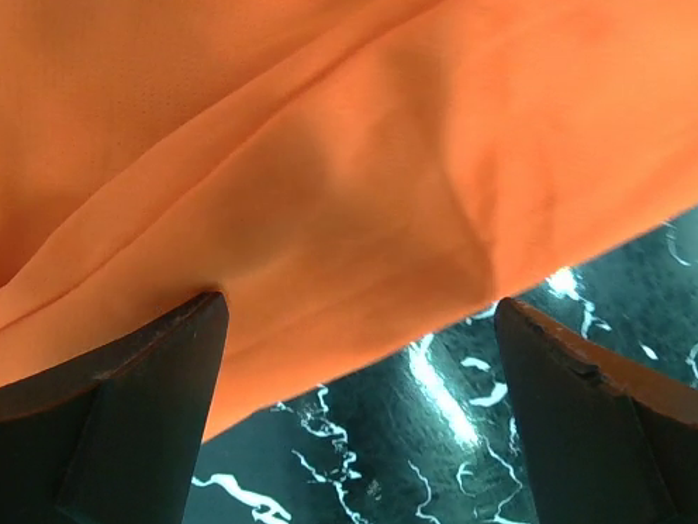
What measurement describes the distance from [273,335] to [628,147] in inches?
4.34

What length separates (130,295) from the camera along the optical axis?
144mm

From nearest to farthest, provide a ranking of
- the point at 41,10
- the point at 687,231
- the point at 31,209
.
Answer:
the point at 41,10 → the point at 31,209 → the point at 687,231

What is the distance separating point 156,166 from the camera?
133 mm

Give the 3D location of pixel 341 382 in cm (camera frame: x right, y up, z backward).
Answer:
(-0.3, -4.2, -19.6)

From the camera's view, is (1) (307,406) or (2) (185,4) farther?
(1) (307,406)

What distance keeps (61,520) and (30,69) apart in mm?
96

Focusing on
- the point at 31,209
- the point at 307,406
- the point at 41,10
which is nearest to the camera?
the point at 41,10

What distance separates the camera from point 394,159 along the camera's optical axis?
134mm

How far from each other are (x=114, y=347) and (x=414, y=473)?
166mm

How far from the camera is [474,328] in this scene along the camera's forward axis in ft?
0.616

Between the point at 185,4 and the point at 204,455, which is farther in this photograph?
the point at 204,455

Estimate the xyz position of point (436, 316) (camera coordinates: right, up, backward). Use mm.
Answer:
(26, -16, -165)

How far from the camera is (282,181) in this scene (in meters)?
0.132

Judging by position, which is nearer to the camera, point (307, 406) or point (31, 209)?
point (31, 209)

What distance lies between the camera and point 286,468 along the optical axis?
0.725ft

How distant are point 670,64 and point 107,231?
0.145 metres

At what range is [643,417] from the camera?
7.3 centimetres

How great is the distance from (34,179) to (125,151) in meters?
0.025

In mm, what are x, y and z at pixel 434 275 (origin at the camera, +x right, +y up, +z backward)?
(24, -4, -156)

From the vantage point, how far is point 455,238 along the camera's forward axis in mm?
149

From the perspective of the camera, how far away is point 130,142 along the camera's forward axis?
0.132 meters

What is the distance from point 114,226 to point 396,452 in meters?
0.145
